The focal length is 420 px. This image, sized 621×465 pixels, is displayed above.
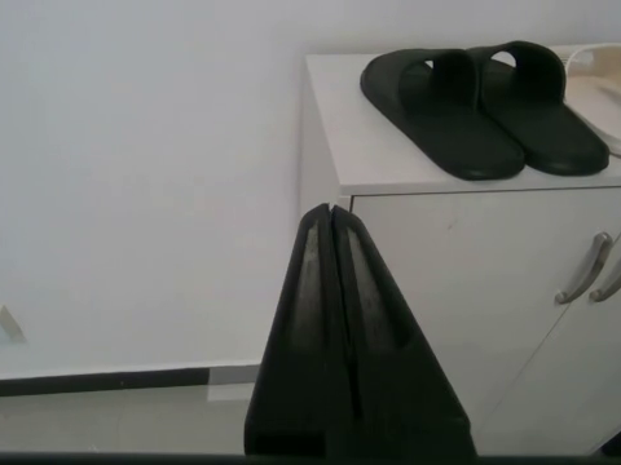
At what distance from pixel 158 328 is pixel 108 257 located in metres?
0.221

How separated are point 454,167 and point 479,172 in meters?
0.019

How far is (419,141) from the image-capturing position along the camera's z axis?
0.359 metres

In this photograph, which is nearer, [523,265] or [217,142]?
[523,265]

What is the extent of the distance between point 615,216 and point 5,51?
70.6 cm

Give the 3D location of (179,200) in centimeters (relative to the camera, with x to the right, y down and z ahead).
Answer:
(-21.6, -5.2, 68.3)

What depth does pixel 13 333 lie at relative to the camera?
2.686 ft

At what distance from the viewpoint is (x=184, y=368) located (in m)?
0.982

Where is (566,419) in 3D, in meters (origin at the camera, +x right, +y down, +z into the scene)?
(0.445, 0.326, 0.734)

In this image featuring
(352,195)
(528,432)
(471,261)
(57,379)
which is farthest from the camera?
(57,379)

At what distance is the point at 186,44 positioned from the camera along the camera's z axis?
53.7 cm

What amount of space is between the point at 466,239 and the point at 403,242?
6.0cm

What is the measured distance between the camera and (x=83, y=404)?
0.972m

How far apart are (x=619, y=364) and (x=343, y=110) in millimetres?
546

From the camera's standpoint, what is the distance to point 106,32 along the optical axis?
51.5 centimetres

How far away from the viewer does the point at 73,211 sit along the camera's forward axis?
669mm

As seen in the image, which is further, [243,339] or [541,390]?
[243,339]

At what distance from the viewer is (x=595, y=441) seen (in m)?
0.826

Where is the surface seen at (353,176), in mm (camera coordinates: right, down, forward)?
(33, -43, 326)

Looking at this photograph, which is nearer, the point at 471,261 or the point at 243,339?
the point at 471,261

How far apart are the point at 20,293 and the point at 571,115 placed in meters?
0.907

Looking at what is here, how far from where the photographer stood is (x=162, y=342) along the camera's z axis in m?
0.921

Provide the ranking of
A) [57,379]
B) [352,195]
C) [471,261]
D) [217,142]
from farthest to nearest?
[57,379] → [217,142] → [471,261] → [352,195]
